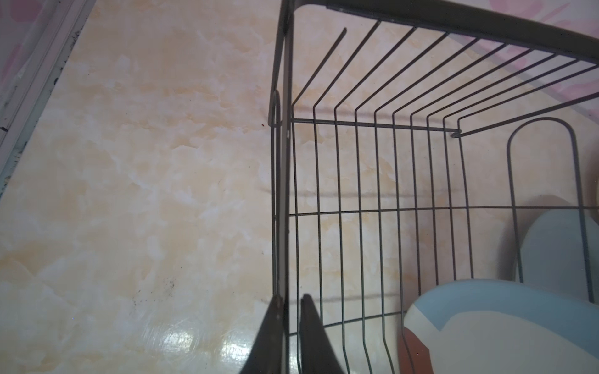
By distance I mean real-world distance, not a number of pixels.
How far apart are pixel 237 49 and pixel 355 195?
223 mm

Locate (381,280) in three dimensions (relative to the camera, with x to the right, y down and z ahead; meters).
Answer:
(0.103, 0.111, 0.272)

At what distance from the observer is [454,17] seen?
115mm

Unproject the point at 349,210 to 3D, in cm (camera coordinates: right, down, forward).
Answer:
(6.2, 2.8, 26.6)

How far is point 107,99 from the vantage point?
214 mm

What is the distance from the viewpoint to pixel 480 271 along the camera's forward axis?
31.3cm

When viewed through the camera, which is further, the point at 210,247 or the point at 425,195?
the point at 425,195

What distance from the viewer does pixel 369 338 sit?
10.42 inches

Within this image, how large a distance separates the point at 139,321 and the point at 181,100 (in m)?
0.22

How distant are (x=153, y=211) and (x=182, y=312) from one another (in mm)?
104

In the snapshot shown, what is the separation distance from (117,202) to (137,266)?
64 mm

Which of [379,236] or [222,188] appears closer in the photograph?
[222,188]

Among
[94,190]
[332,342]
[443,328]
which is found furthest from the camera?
[332,342]

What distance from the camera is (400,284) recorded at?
10.99 inches

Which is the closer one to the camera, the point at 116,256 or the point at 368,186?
the point at 116,256

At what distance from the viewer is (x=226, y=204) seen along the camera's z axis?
23.6 centimetres

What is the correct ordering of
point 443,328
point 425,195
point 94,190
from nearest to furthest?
point 94,190, point 443,328, point 425,195

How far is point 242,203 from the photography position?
0.24 m

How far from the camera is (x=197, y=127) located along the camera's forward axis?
0.769 feet

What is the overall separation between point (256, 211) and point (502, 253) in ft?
1.20

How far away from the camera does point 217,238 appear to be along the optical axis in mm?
231

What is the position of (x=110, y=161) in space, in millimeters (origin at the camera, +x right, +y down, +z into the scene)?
(-196, -25, 210)

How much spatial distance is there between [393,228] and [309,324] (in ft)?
0.78
